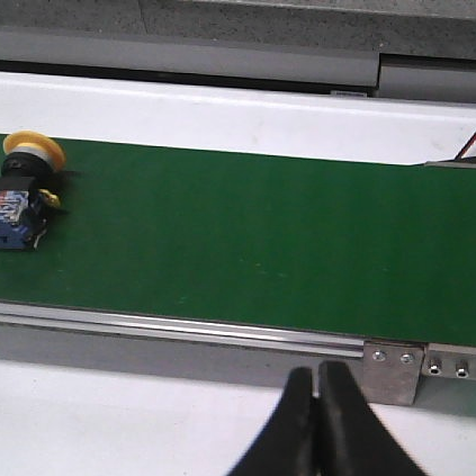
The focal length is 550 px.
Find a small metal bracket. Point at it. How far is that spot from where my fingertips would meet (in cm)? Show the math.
Where the fingertips would meet: pixel (329, 409), depth: about 11.7 cm
Small metal bracket: pixel (392, 365), depth: about 31.4 cm
Ahead = object depth - fingertip depth = 31.4 - 11.7 = 19.7 cm
Right of the fingertips: about 4.1 cm
Down from the fingertips: about 2.9 cm
Total distance = sqrt(ahead^2 + right^2 + down^2) = sqrt(19.7^2 + 4.1^2 + 2.9^2) = 20.3 cm
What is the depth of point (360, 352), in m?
0.311
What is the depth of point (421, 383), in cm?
36.2
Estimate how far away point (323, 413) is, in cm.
9.2
